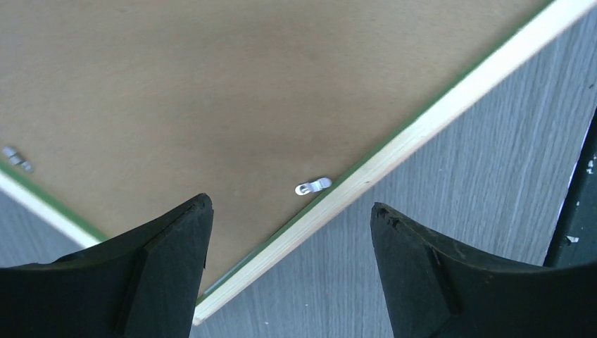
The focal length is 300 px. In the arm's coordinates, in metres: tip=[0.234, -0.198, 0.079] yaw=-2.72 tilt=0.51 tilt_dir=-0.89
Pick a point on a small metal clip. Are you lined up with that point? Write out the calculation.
Small metal clip: pixel (312, 186)
Where the gripper would land: (306, 163)
Error right in the image ~ 0.006 m
Error up in the image ~ -0.015 m
Image right, in the arm's axes = (cos(yaw), sin(yaw)) = (cos(-2.72), sin(-2.72)) = (-0.912, -0.409)
Image up, in the arm's axes = (-sin(yaw), cos(yaw)) = (0.409, -0.912)
Move = error right * image right + error up * image up = 0.006 * (-0.912, -0.409) + (-0.015) * (0.409, -0.912) = (-0.012, 0.011) m
Target = tip + move = (0.234, -0.198) + (-0.012, 0.011) = (0.222, -0.187) m
Length of the move = sqrt((-0.012)**2 + 0.011**2) = 0.016 m
Lined up (within 0.02 m)? 0.016 < 0.02, so yes
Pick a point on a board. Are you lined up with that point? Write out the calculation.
Board: pixel (231, 98)
Where the gripper would land: (306, 163)
Error right in the image ~ -0.048 m
Error up in the image ~ 0.042 m
Image right, in the arm's axes = (cos(yaw), sin(yaw)) = (cos(-2.72), sin(-2.72)) = (-0.912, -0.409)
Image up, in the arm's axes = (-sin(yaw), cos(yaw)) = (0.409, -0.912)
Move = error right * image right + error up * image up = -0.048 * (-0.912, -0.409) + 0.042 * (0.409, -0.912) = (0.061, -0.019) m
Target = tip + move = (0.234, -0.198) + (0.061, -0.019) = (0.295, -0.217) m
Length of the move = sqrt(0.061**2 + (-0.019)**2) = 0.064 m
Lined up (within 0.02 m)? 0.064 >= 0.02, so no
